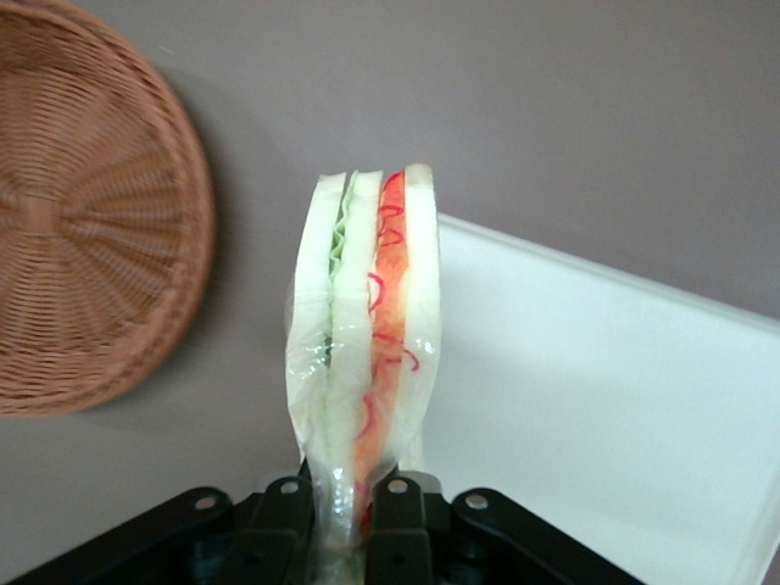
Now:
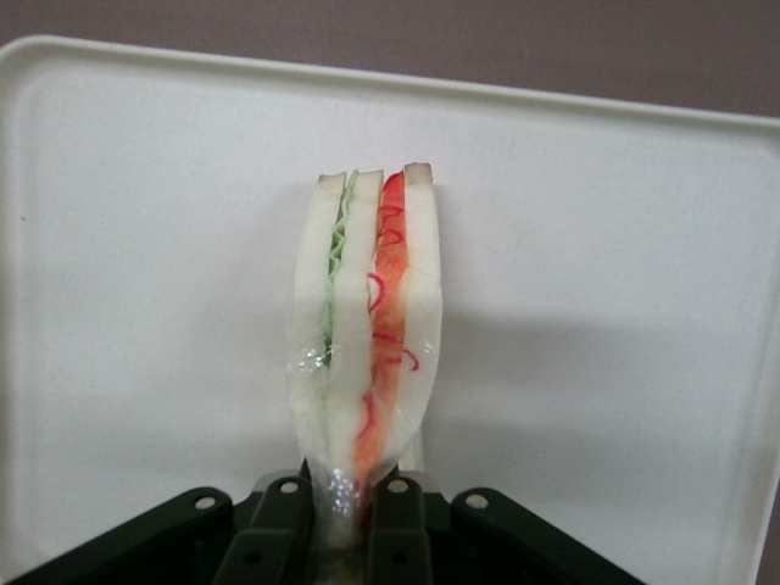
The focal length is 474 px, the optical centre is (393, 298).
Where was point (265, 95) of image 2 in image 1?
[543, 266]
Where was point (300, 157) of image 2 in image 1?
[553, 303]
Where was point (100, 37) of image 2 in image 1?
[461, 216]
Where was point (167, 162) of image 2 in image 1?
[478, 289]
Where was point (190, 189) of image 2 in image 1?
[487, 306]
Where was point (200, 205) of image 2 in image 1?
[490, 316]
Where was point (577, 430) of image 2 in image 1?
[669, 487]
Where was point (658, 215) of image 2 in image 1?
[744, 376]
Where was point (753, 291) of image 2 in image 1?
out of view
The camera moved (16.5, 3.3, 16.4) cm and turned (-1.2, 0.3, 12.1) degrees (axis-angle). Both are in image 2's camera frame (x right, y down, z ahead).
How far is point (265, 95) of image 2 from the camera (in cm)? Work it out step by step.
Match in image 1: (543, 266)
Lens distortion: small
Corrected for the turn = (543, 266) rotated by (1.2, -0.3, -12.1) degrees = (530, 226)
Parallax in x = 530 - 265 = 265 px
Pixels from centre = 530 - 393 = 137 px
Depth = (focal length × move right - pixels from centre × move ahead) / parallax = (474 × 16.5 - 137 × 16.4) / 265 = (7821 - 2246.8) / 265 = 5574.2 / 265 = 21.0 cm
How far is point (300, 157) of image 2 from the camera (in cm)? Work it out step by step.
Match in image 1: (553, 303)
Lens distortion: small
Corrected for the turn = (553, 303) rotated by (1.2, -0.3, -12.1) degrees = (547, 260)
Parallax in x = 547 - 300 = 247 px
Pixels from centre = 547 - 393 = 154 px
Depth = (focal length × move right - pixels from centre × move ahead) / parallax = (474 × 16.5 - 154 × 16.4) / 247 = (7821 - 2525.6) / 247 = 5295.4 / 247 = 21.4 cm
